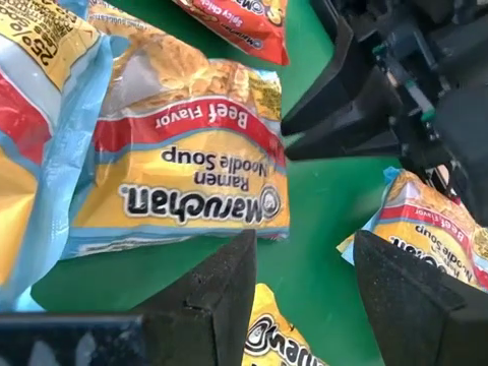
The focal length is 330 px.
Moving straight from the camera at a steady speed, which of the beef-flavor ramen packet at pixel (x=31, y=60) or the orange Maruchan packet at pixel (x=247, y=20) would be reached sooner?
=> The beef-flavor ramen packet
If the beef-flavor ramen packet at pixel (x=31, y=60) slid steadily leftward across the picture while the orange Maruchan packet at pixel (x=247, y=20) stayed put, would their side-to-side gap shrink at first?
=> No
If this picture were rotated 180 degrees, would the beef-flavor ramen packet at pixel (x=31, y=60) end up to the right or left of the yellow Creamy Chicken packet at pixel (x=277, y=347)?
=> Right
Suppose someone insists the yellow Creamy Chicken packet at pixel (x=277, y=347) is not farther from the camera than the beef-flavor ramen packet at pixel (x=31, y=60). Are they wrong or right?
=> Wrong
